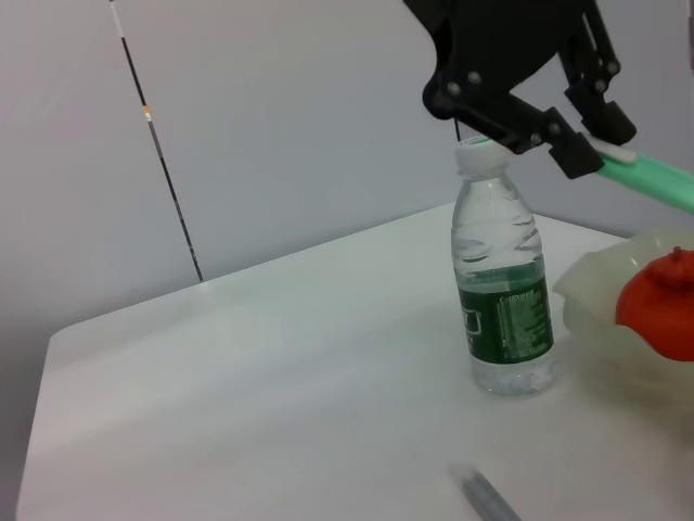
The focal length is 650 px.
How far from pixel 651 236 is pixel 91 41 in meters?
0.635

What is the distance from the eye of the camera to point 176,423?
528 mm

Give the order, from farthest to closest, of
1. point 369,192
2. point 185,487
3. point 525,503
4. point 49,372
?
point 369,192 > point 49,372 > point 185,487 > point 525,503

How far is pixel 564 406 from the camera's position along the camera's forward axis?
0.439m

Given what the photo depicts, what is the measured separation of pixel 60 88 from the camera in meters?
0.769

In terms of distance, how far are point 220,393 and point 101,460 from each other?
10.5 cm

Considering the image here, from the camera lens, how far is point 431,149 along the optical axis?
93.3 cm

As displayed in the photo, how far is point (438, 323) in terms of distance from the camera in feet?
1.951

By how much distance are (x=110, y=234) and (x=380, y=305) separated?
377mm

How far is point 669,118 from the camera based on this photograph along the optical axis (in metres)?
0.585

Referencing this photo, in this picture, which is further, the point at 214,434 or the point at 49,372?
the point at 49,372

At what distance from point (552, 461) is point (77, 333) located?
23.38 inches

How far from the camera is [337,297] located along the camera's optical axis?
0.708 meters

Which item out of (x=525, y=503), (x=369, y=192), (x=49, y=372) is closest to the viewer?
(x=525, y=503)

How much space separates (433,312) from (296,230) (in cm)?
33.4

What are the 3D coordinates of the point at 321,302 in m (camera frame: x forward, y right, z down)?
(0.704, -0.035, 0.043)

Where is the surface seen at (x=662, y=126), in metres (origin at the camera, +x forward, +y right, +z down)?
(0.596, 0.276, -0.122)

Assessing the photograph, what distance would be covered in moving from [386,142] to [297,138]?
0.126 m

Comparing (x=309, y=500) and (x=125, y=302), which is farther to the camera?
(x=125, y=302)

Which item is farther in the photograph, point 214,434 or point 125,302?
point 125,302

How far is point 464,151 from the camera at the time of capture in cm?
41.2

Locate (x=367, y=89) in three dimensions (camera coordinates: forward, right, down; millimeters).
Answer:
(881, 17, -231)

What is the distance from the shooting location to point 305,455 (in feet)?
1.474
